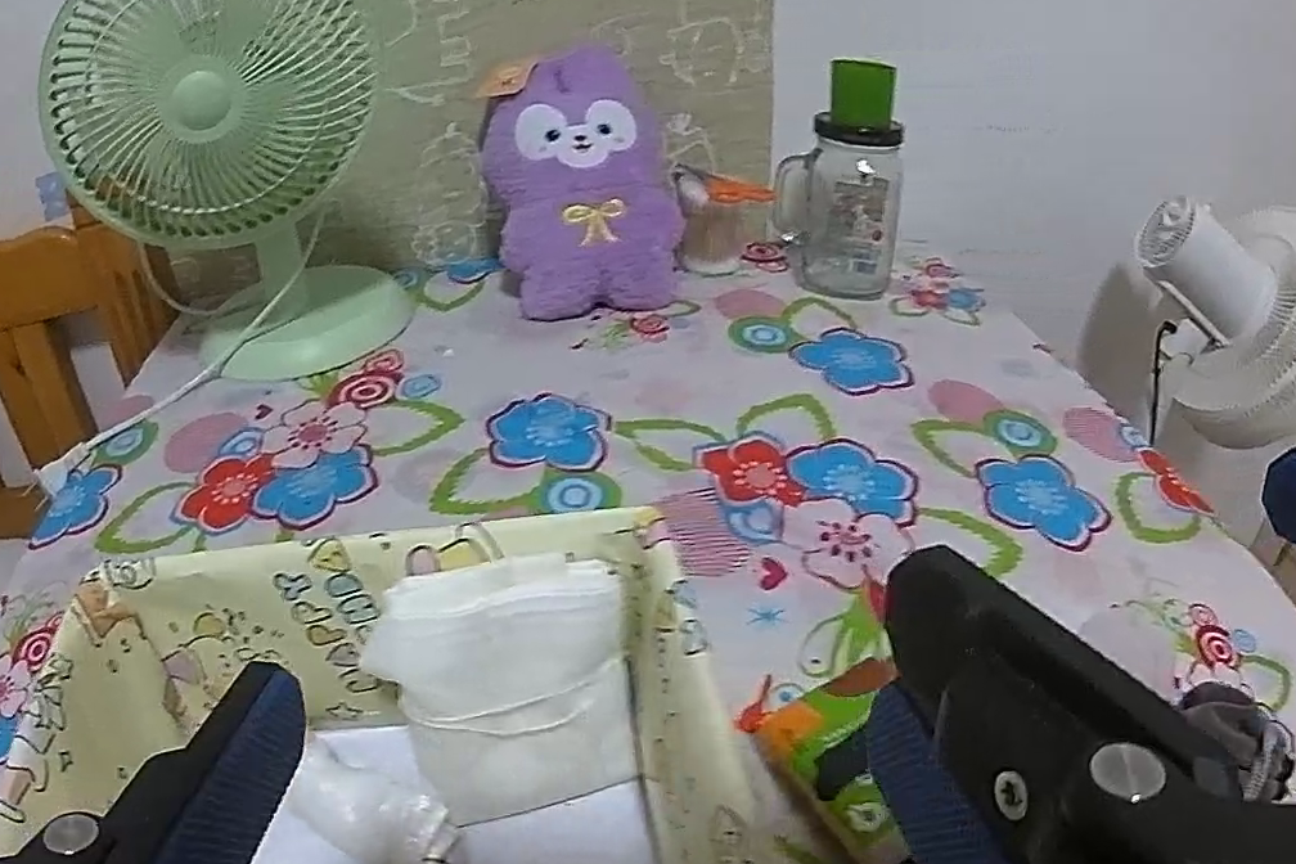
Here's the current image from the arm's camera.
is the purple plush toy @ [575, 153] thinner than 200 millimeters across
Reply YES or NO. YES
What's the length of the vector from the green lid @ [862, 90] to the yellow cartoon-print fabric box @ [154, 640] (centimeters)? 56.6
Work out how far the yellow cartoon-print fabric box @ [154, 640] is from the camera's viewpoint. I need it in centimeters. 24.7
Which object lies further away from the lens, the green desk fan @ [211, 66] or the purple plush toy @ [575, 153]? purple plush toy
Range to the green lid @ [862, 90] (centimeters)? 52.0
